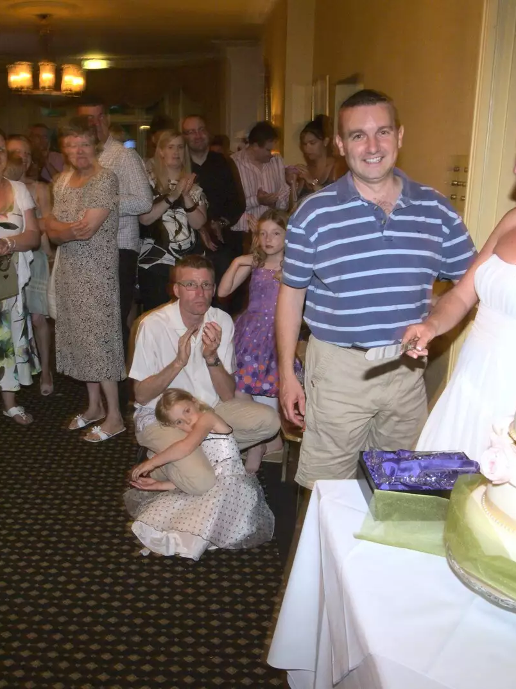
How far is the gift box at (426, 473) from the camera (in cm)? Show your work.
Opposite edges: (358, 467), (478, 471)
Actual span ≈ 24.5 cm
Span in the image = √((478 - 358)² + (471 - 467)²) = 120 px
Focal length ≈ 690 px
Depth = focal length · actual span / span in the image = 690 · 24.5 / 120 = 140.9 cm
